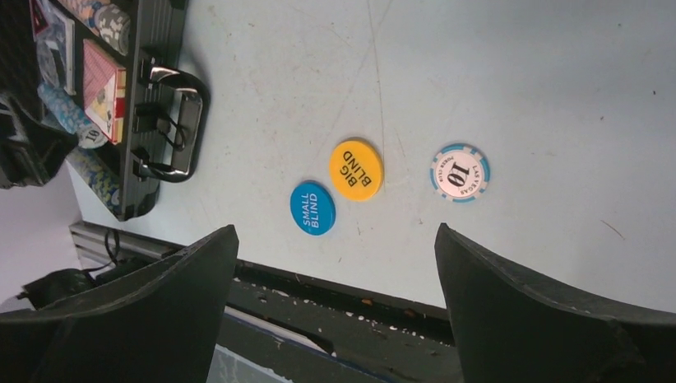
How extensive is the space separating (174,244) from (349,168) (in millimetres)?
343

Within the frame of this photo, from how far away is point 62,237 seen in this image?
0.740 metres

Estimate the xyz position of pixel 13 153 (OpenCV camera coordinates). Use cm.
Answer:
(-31.4, -3.7, 34.0)

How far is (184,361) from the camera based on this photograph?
0.321ft

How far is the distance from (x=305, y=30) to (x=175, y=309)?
0.253 metres

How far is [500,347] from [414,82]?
0.642 ft

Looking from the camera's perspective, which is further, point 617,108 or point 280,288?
point 280,288

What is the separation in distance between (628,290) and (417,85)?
181 millimetres

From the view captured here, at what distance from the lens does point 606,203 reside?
20.2cm

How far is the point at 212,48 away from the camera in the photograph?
0.353 meters

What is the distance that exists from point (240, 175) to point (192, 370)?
293mm

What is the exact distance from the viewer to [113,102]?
1.229ft

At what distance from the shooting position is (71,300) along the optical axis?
0.255ft

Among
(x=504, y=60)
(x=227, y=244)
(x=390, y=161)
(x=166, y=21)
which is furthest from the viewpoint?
(x=166, y=21)

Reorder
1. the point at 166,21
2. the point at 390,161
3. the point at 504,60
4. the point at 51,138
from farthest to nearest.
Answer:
the point at 51,138
the point at 166,21
the point at 390,161
the point at 504,60

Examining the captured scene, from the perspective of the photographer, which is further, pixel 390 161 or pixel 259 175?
pixel 259 175

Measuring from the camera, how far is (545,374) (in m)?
0.071

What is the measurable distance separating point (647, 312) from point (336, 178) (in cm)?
24.5

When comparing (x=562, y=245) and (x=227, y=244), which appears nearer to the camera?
(x=227, y=244)

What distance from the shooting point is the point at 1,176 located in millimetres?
339

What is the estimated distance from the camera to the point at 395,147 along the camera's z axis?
26.8cm

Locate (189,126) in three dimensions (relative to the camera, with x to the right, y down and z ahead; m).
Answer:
(-0.160, -0.070, 0.380)

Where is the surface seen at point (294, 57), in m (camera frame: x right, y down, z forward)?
(-0.037, -0.114, 0.300)
